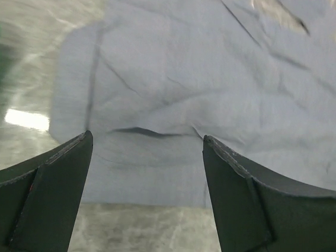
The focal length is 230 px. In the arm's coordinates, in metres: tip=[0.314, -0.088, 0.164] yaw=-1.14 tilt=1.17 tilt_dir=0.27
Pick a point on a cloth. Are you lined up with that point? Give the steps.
Cloth: at (205, 69)
Where the gripper would land if lowered vertically: (110, 153)
Gap right in the picture ~ 0.136 m
Gap up in the picture ~ 0.132 m
Picture right, in the arm's axes = (cos(yaw), sin(yaw)) = (cos(-1.14), sin(-1.14)) = (0.418, -0.909)
Picture up, in the arm's axes = (-sin(yaw), cos(yaw)) = (0.909, 0.418)
Move = gap right * picture right + gap up * picture up = 0.136 * (0.418, -0.909) + 0.132 * (0.909, 0.418) = (0.177, -0.068) m
New position = tip + move = (0.314, -0.088) + (0.177, -0.068) = (0.491, -0.156) m
Distance to move = sqrt(0.177**2 + (-0.068)**2) = 0.190 m
Lined up (within 0.02 m)? 0.190 >= 0.02, so no
